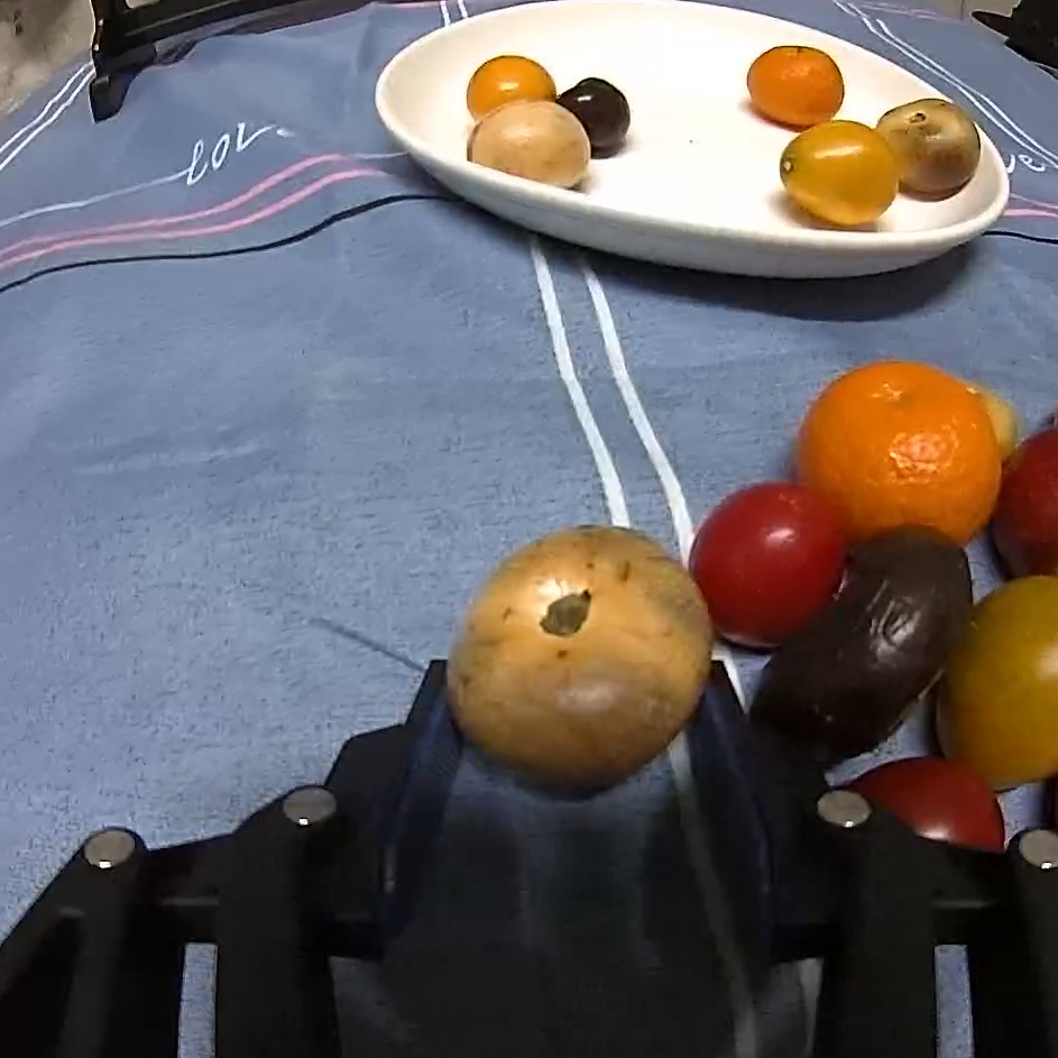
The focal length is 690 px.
> If this image loads line by line from the bottom up, which of the orange fruit at column 900, row 444 or the tan round fruit at column 582, row 647 appears on screen first?
A: the orange fruit B: the tan round fruit
B
> Moving the white plate at column 695, row 191 away from the photo's centre by pulling: which side is the puller on, left or right?
A: left B: right
B
> The white plate at column 695, row 191 would fall on which page of a book spread, right or left, if the image is printed as-is?
A: right B: left
A
> When pixel columns are numbered from the left, which object has the smaller column index, the tan round fruit at column 582, row 647 or the red tomato at column 944, row 799?
A: the tan round fruit B: the red tomato
A
> Wedging a spacer between the tan round fruit at column 582, row 647 and the orange fruit at column 900, row 444, should it be placed just left or right of the orange fruit at column 900, row 444 in the image?
A: right B: left
B
